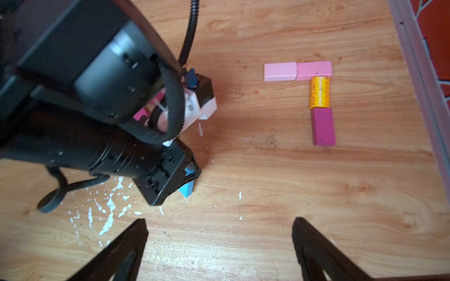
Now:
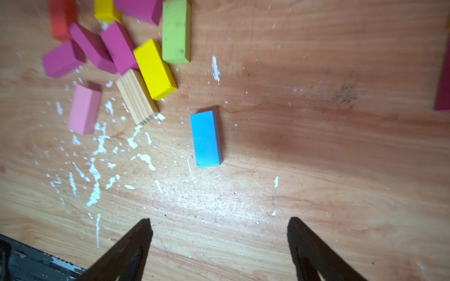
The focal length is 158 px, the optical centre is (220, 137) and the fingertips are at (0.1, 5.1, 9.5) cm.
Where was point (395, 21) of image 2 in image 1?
[287, 105]
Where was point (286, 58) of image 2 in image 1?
[238, 122]
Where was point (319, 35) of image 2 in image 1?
[254, 111]
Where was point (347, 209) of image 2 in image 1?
[284, 208]
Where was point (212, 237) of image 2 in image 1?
[199, 245]
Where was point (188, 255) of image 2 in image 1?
[181, 265]
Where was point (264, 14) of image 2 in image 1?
[225, 102]
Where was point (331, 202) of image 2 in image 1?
[274, 205]
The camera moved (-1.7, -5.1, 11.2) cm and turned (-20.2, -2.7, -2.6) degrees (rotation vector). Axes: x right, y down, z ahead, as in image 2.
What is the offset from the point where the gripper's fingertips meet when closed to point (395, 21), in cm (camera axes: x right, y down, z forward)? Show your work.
In image 1: (287, 105)
Lens distortion: small
Corrected for the turn = (287, 105) rotated by (20.2, 2.7, 2.6) degrees = (310, 42)
Parallax in x = 310 - 395 = -85 px
Pixels from centre = 310 - 220 = 90 px
Depth = (focal length · move right - pixels from centre · move ahead) / parallax = (158 · (-1.7) - 90 · 11.2) / (-85) = (-268.6 - 1008) / (-85) = -1276.6 / (-85) = 15.0 cm
Right of the camera ≈ 16.7 cm
Down from the camera ≈ -10.3 cm
From the fingertips = (right, down, depth) - fingertips = (16.7, -10.3, 15.0) - (0.1, 5.1, 9.5) = (16.6, -15.4, 5.5) cm
If I closed now, would that point be between the fingertips? no
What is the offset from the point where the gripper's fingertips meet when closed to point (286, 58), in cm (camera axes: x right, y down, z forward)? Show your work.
In image 1: (238, 122)
Lens distortion: small
Corrected for the turn = (238, 122) rotated by (20.2, 2.7, 2.6) degrees = (250, 62)
Parallax in x = 250 - 286 = -36 px
Pixels from centre = 250 - 220 = 30 px
Depth = (focal length · move right - pixels from centre · move ahead) / parallax = (158 · (-1.7) - 30 · 11.2) / (-36) = (-268.6 - 336) / (-36) = -604.6 / (-36) = 16.8 cm
Right of the camera ≈ 7.0 cm
Down from the camera ≈ -7.9 cm
From the fingertips = (right, down, depth) - fingertips = (7.0, -7.9, 16.8) - (0.1, 5.1, 9.5) = (6.9, -13.0, 7.3) cm
If I closed now, would that point be between the fingertips? no
